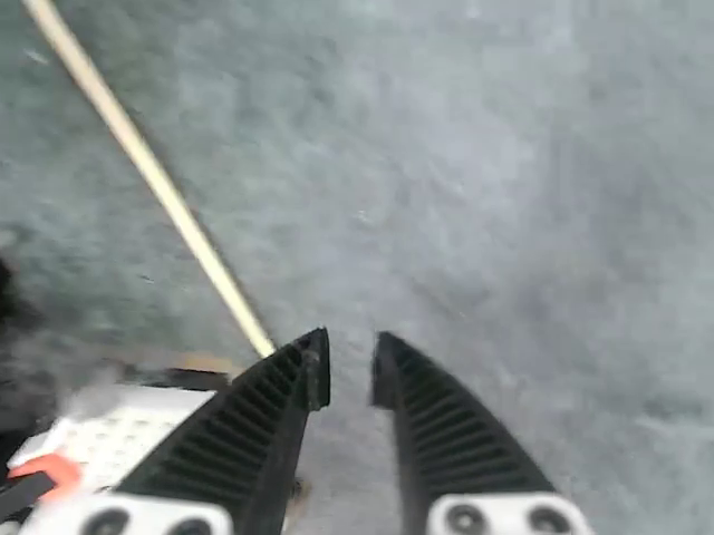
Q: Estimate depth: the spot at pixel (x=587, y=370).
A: about 203 mm
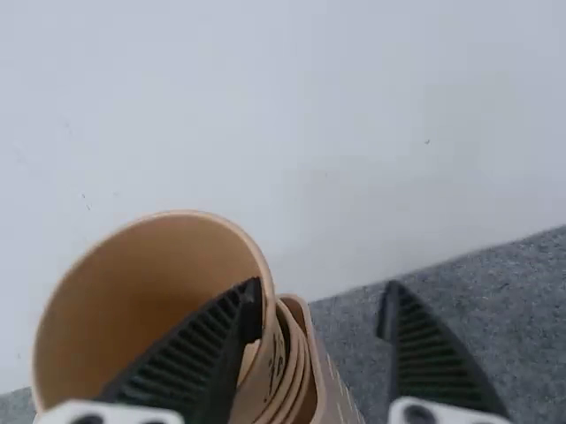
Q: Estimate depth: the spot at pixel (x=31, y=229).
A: about 349 mm
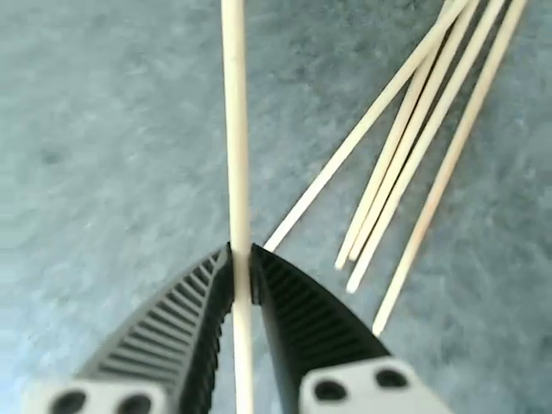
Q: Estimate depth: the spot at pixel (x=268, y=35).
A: about 185 mm
